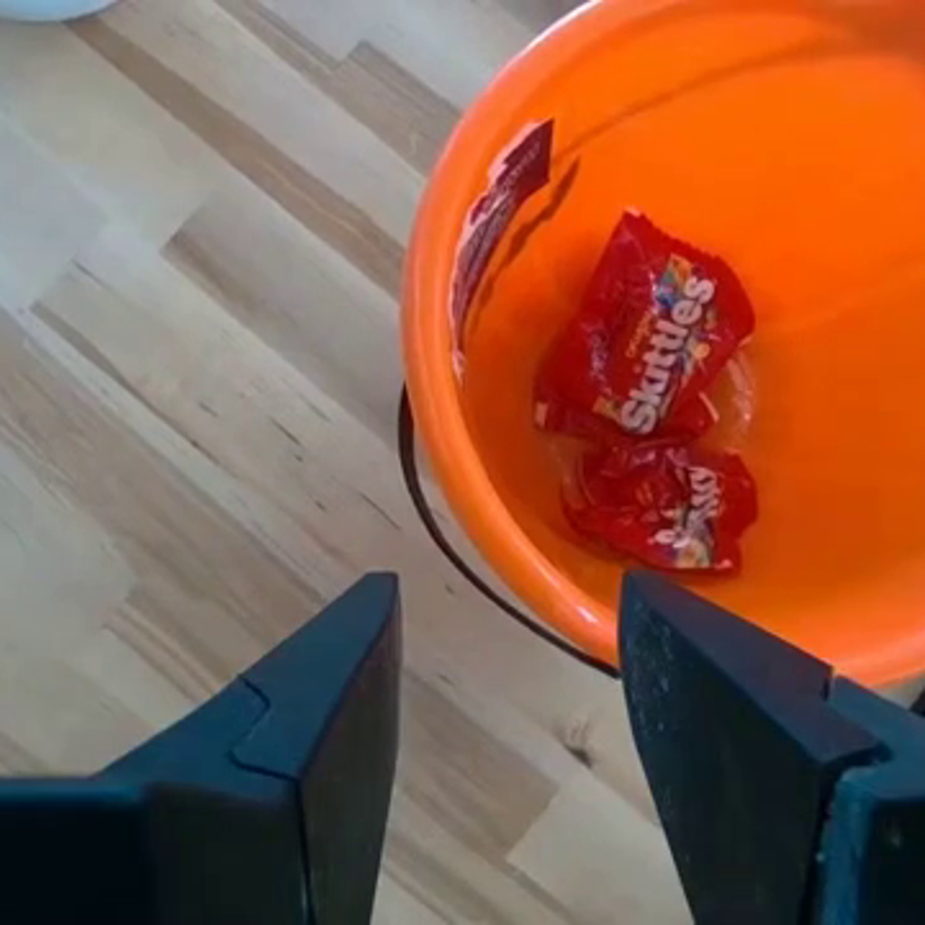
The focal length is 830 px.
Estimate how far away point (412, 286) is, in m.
0.18
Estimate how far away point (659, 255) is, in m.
0.29
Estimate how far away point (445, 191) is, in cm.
18.3
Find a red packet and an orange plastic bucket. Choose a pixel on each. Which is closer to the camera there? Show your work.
Red packet: at (664, 499), depth ≈ 28.2 cm
Orange plastic bucket: at (833, 137), depth ≈ 22.3 cm
Compare the depths: 22.3 < 28.2
Answer: orange plastic bucket
